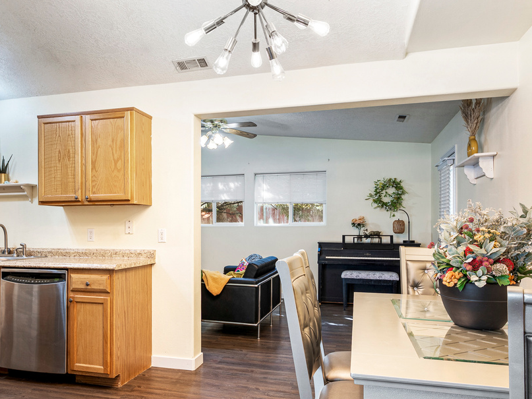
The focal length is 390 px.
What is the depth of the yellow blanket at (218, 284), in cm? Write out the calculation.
Endpoints: (201, 276), (232, 276)
Real size ≈ 32.5 cm
Size in the image = 232 − 201 = 31 px
Depth = focal length × real size / size in the image = 390 × 32.5 / 31 = 408.9 cm
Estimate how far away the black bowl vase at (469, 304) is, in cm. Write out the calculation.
Endpoints: (442, 303), (507, 308)
Real size ≈ 24.1 cm
Size in the image = √((507 − 442)² + (308 − 303)²) = 65 px
Depth = focal length × real size / size in the image = 390 × 24.1 / 65 = 144.6 cm
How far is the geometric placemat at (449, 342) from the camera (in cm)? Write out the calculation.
Endpoints: (409, 338), (508, 346)
Real size ≈ 33.3 cm
Size in the image = √((508 − 409)² + (346 − 338)²) = 99 px
Depth = focal length × real size / size in the image = 390 × 33.3 / 99 = 131.2 cm
